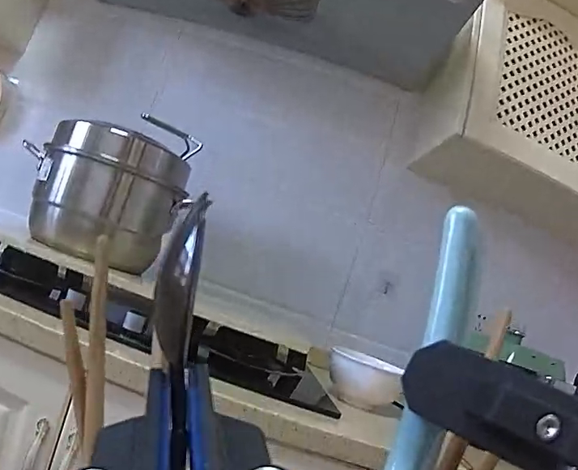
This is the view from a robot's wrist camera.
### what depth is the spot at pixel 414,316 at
The spot at pixel 414,316 sits about 1.257 meters away.

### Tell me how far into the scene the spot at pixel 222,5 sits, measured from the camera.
Maybe 1.142 meters.

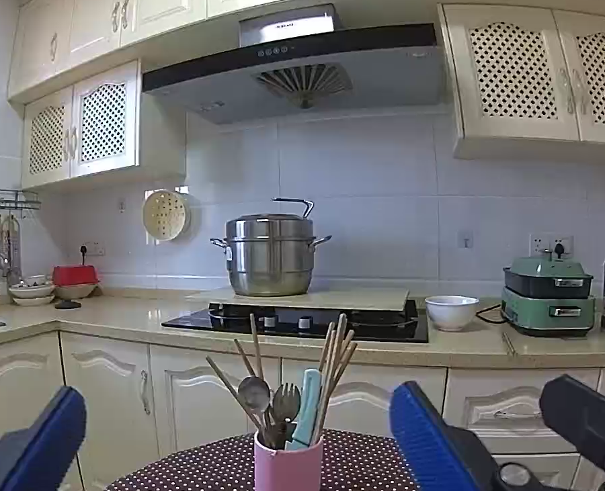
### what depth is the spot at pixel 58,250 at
The spot at pixel 58,250 sits about 1.872 meters away.

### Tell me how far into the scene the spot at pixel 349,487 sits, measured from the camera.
Maybe 0.462 meters.

